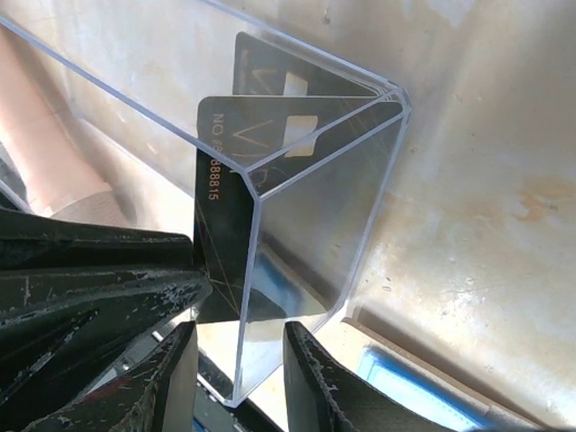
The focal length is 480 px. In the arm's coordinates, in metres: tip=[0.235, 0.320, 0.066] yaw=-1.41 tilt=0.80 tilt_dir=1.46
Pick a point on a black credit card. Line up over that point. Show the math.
Black credit card: at (274, 72)
Going straight down, the gripper lands at: (319, 273)
Offset right in the picture ≈ -0.032 m
Offset up in the picture ≈ 0.062 m
Picture right, in the arm's axes = (cos(yaw), sin(yaw)) = (cos(-1.41), sin(-1.41)) = (0.160, -0.987)
Picture up, in the arm's axes = (-sin(yaw), cos(yaw)) = (0.987, 0.160)
Move = offset right × picture right + offset up × picture up = -0.032 × (0.160, -0.987) + 0.062 × (0.987, 0.160) = (0.056, 0.042) m
Target = tip + move = (0.235, 0.320) + (0.056, 0.042) = (0.291, 0.362) m
Length of the move = √(0.056² + 0.042²) = 0.070 m
Already lined up (within 0.02 m)? 0.070 ≥ 0.02, so no
